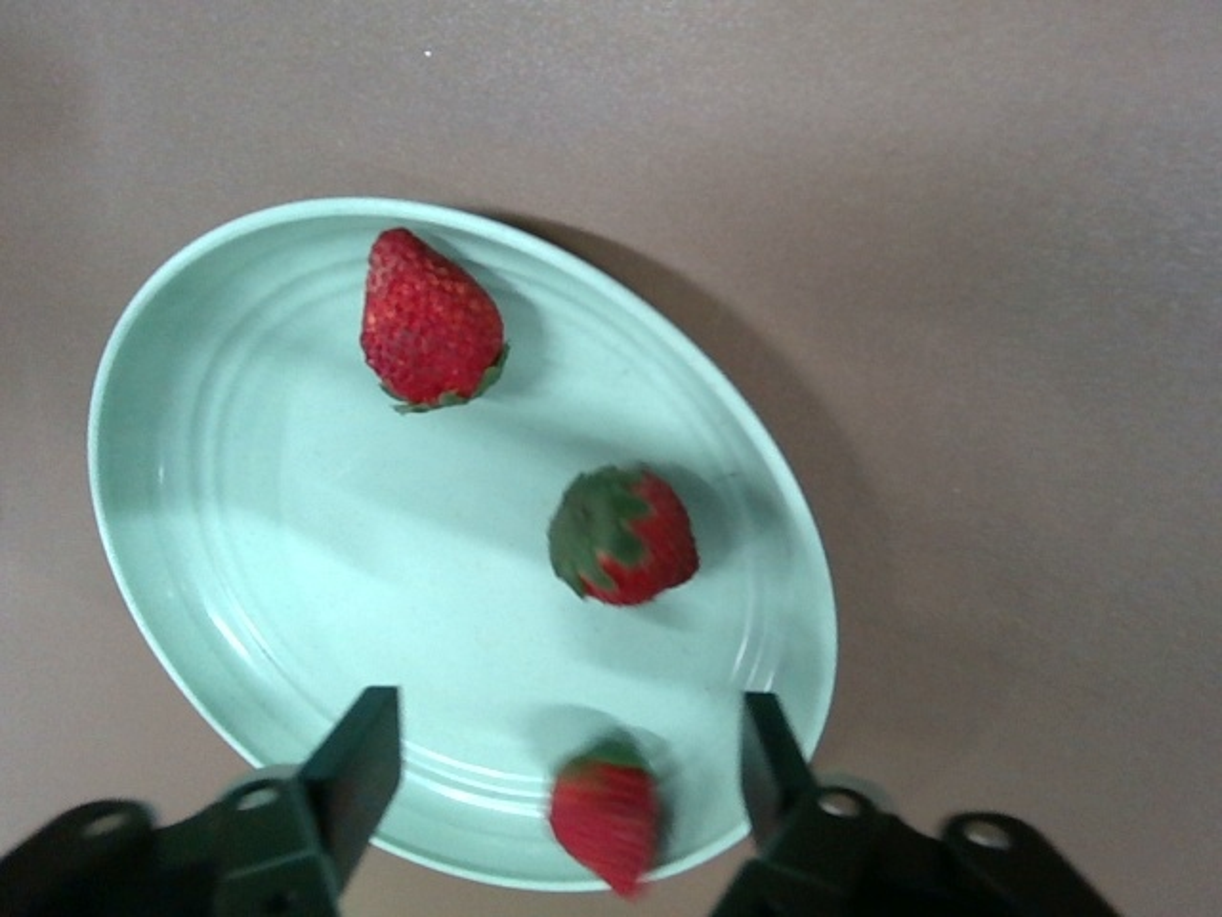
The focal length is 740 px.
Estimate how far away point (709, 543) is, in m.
0.182
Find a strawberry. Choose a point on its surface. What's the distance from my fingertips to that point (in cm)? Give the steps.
Where the fingertips would meet: at (570, 746), depth ≈ 16.4 cm
Strawberry: at (434, 344), depth ≈ 15.1 cm
Ahead = object depth − fingertip depth = 15.1 − 16.4 = -1.3 cm
Right of the fingertips ≈ -2.7 cm
Down from the fingertips ≈ -8.7 cm
Straight-line distance = √(ahead² + right² + down²) = √((-1.3)² + (-2.7)² + (-8.7)²) = 9.2 cm
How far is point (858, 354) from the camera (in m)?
0.158
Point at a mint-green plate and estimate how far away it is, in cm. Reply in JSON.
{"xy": [312, 543], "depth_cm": 21.8}
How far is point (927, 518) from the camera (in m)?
0.169
